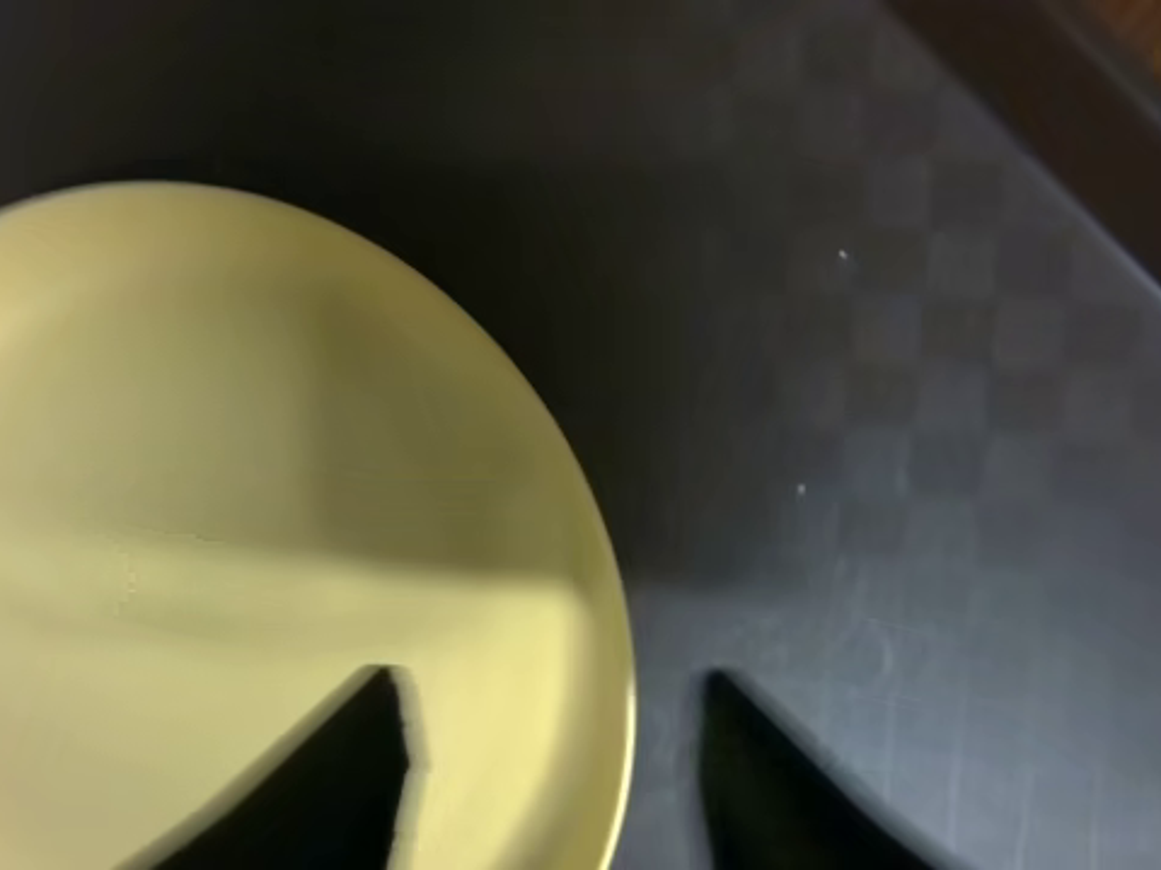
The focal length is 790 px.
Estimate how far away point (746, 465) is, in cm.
15.4
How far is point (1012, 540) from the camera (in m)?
0.147
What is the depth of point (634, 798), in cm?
16.0
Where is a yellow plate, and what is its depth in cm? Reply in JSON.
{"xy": [177, 479], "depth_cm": 17.2}
